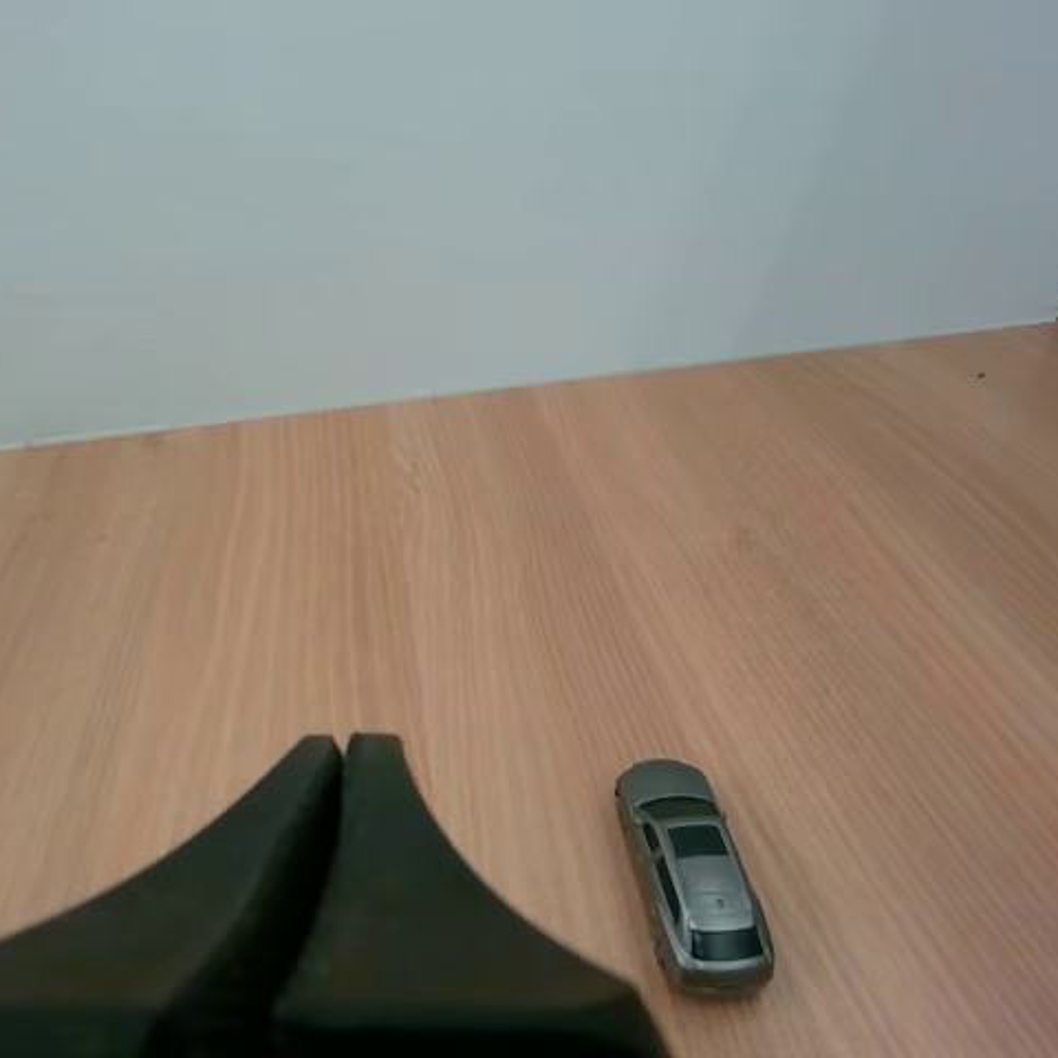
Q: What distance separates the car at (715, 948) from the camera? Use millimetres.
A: 204 millimetres
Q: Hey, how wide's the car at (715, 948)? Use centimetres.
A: 2.7 centimetres
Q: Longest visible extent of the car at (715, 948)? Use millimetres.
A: 66 millimetres
